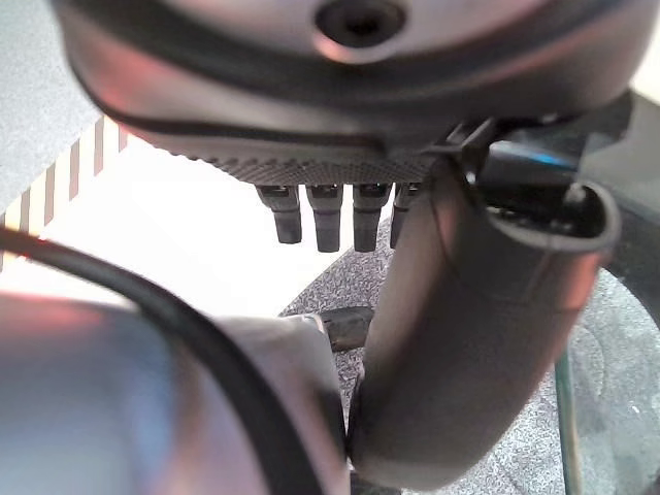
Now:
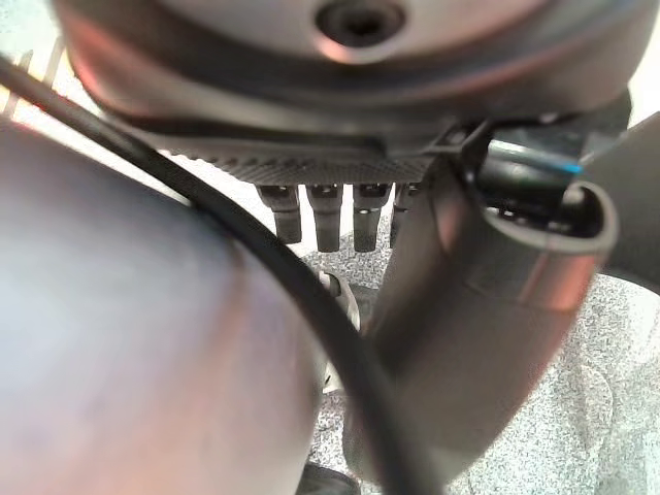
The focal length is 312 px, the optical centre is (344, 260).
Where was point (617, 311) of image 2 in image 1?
hidden
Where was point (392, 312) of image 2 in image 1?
on the gripper
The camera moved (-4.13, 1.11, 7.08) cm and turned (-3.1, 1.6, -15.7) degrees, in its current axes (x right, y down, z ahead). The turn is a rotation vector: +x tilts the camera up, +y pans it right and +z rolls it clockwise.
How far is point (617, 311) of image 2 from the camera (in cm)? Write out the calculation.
Same point in image 1: hidden, so can't triangulate
Estimated depth ≈ 51.7 cm
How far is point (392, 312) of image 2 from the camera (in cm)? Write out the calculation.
Same point in image 1: it moves with the camera, so can't triangulate
Estimated depth ≈ 6.7 cm
